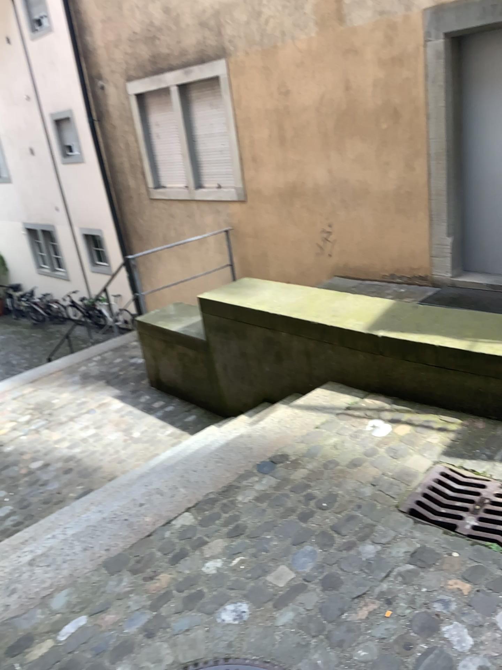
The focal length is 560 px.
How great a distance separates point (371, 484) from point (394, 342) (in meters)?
0.82

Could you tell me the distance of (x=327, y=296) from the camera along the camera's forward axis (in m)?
3.76

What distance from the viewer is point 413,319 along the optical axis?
306cm

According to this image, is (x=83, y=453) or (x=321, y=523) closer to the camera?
(x=321, y=523)

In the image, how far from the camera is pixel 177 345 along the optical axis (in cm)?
453

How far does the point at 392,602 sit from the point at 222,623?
0.55m

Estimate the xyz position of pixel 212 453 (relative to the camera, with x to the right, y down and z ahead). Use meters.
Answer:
(-0.20, 0.66, 2.96)

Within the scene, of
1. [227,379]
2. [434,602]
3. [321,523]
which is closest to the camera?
[434,602]

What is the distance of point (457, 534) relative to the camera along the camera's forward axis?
2055 millimetres

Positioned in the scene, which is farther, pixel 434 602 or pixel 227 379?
pixel 227 379

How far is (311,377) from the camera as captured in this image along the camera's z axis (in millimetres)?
3469

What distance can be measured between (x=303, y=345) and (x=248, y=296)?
668mm

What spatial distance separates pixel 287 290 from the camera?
3.99 metres

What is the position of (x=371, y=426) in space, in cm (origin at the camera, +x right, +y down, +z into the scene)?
(61, 50, 280)

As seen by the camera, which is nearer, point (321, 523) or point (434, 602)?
point (434, 602)

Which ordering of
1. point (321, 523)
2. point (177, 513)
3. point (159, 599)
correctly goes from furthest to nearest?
point (177, 513)
point (321, 523)
point (159, 599)

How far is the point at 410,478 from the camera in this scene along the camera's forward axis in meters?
2.39

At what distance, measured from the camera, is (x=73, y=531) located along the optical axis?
240 centimetres

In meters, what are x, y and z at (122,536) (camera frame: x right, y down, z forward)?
(-0.52, 0.86, 2.31)

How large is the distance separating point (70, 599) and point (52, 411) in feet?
10.3

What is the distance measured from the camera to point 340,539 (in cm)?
210

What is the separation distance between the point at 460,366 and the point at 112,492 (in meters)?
1.90

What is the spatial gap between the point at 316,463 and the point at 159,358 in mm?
2505
